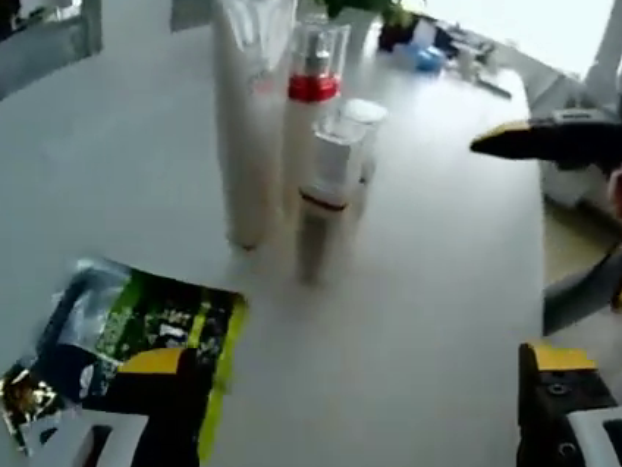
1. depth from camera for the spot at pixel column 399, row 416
Looks like 16.3 cm.
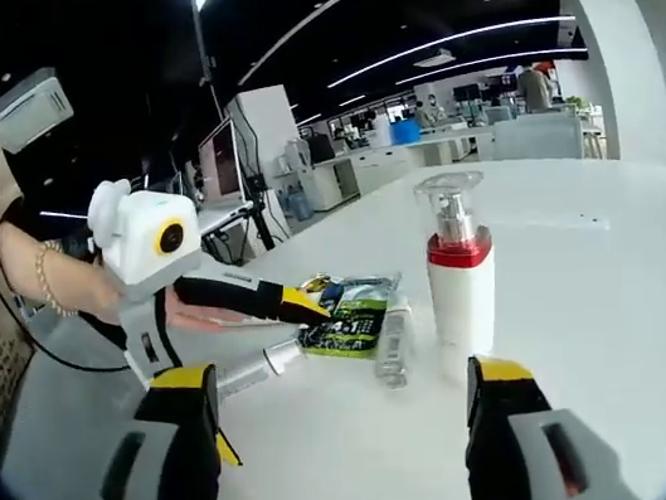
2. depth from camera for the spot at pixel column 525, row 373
Looks like 6.5 cm.
